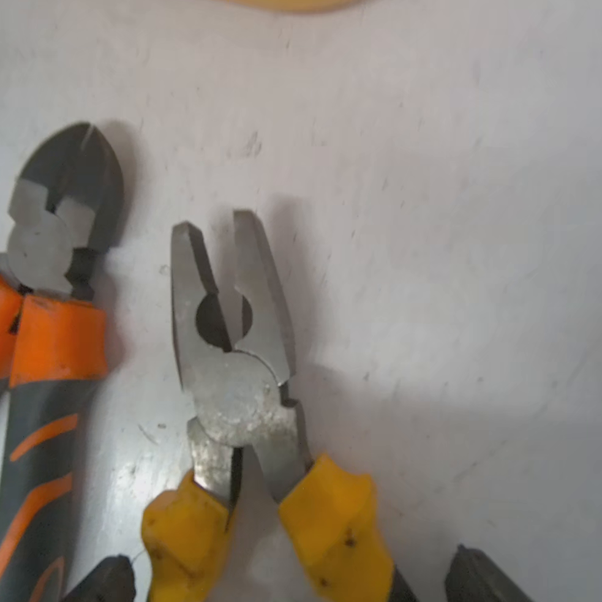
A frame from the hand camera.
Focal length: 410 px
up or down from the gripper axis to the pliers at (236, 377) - Up.
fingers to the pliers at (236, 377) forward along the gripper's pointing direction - 1.8 centimeters.
